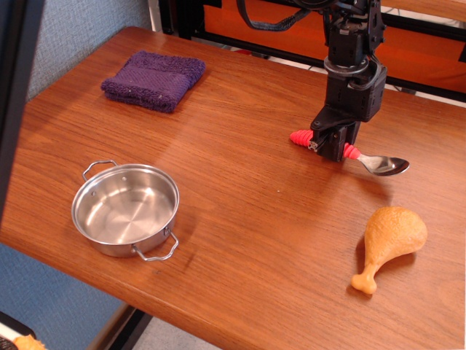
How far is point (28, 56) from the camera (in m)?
0.14
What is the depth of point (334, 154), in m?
0.45
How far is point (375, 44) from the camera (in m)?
0.40
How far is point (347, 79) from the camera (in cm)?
40.4
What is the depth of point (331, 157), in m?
0.47
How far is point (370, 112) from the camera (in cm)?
41.2
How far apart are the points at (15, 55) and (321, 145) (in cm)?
33.0
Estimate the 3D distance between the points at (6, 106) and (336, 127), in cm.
34.1
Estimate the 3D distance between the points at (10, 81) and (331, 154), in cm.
37.0
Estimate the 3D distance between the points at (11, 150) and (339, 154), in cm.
35.5
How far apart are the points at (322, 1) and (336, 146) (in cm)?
16.8
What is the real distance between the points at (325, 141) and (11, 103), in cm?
33.4
